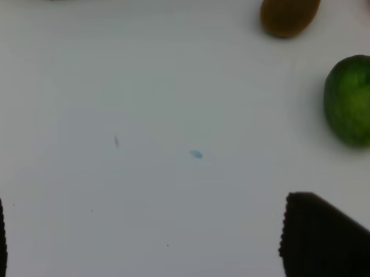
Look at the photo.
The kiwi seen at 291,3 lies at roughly 46.4 cm from the camera.
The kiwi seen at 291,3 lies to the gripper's right.
